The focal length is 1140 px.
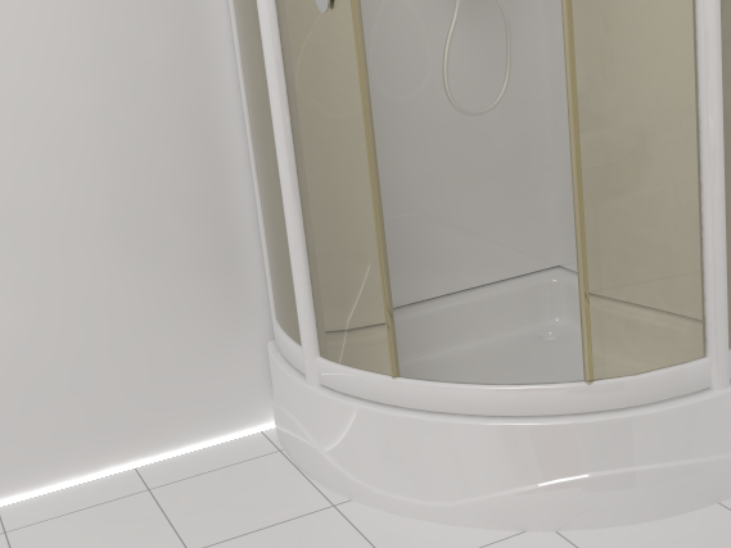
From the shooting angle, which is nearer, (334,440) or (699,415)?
(699,415)

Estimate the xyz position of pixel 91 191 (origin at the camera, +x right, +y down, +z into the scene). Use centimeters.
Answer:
(-63, -19, 262)

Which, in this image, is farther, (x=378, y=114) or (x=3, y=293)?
(x=378, y=114)

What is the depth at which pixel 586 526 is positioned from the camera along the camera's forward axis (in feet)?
7.62

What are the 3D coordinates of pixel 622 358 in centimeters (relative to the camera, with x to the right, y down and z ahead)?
(51, 17, 226)

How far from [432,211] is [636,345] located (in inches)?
34.5

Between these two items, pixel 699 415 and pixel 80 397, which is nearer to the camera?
pixel 699 415

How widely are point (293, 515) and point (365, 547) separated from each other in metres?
0.23

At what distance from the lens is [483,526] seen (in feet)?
7.77

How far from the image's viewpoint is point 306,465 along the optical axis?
2.67 metres

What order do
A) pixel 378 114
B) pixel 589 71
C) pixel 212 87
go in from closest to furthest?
pixel 589 71
pixel 212 87
pixel 378 114

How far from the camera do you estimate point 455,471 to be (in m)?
2.36

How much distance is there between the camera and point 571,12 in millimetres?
2048

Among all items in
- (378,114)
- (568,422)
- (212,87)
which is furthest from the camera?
(378,114)

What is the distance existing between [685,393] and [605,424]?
7.2 inches

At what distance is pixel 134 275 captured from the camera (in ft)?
8.91

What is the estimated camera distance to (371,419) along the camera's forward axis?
243 centimetres

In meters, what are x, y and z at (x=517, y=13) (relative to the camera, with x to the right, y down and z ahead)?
(0.40, -0.68, 2.96)

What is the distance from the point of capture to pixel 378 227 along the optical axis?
2.29 meters

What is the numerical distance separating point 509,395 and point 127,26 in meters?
1.19

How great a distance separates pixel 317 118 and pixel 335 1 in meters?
0.25

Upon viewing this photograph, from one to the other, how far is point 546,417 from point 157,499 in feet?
3.09

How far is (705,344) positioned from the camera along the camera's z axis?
7.59 feet
